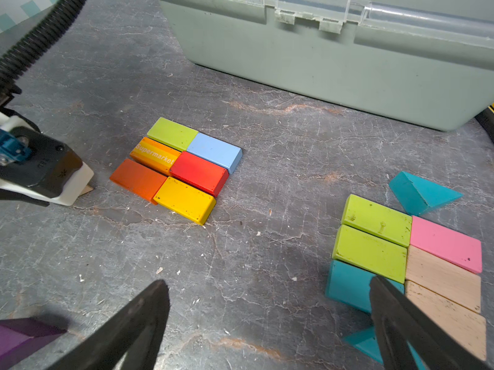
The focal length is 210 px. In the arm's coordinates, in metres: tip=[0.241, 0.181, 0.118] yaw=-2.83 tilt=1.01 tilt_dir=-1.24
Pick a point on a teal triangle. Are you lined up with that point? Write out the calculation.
Teal triangle: pixel (421, 194)
Going straight down, the gripper lands at: (271, 306)
Error right in the image: about 0.145 m
Error up in the image: about 0.087 m
Image right, in the arm's axes = (cos(yaw), sin(yaw)) = (cos(-2.83), sin(-2.83)) = (-0.952, -0.307)
Image up, in the arm's axes = (-sin(yaw), cos(yaw)) = (0.307, -0.952)
Move = error right * image right + error up * image up = 0.145 * (-0.952, -0.307) + 0.087 * (0.307, -0.952) = (-0.111, -0.127) m
Target = tip + move = (0.241, 0.181) + (-0.111, -0.127) = (0.130, 0.054) m
Distance to move = sqrt((-0.111)^2 + (-0.127)^2) = 0.169 m
Lined up (within 0.02 m)? 0.169 >= 0.02, so no
